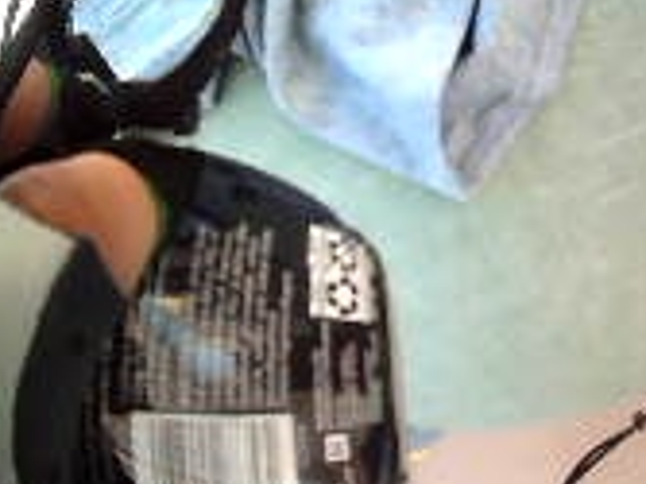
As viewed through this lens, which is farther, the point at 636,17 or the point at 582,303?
the point at 582,303

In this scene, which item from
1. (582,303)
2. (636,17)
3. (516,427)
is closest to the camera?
(636,17)

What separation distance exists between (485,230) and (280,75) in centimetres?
13.5

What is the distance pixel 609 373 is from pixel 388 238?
18.1cm

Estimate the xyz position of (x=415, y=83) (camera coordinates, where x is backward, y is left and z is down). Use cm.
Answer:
(-10.3, -3.3, -5.8)

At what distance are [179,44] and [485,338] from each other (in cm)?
24.8

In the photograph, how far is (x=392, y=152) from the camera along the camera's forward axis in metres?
0.146

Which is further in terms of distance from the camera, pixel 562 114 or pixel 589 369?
pixel 589 369

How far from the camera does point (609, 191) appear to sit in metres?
0.112

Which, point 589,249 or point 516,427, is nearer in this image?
point 589,249

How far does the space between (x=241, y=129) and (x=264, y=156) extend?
2.6 centimetres

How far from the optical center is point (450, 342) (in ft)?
0.615

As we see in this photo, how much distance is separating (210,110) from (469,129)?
18.1cm

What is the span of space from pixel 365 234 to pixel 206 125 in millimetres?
142

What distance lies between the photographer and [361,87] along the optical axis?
0.127 meters

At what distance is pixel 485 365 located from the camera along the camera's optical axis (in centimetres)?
18.3

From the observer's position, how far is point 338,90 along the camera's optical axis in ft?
0.469

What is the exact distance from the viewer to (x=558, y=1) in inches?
3.37

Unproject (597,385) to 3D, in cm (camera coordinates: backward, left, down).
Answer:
(-15.0, -17.5, 11.5)

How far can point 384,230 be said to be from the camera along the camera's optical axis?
0.590 ft

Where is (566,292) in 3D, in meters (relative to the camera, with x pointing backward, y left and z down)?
(-0.141, -0.132, 0.036)

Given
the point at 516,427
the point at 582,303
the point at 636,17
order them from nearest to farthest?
1. the point at 636,17
2. the point at 582,303
3. the point at 516,427

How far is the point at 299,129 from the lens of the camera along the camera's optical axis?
0.186m
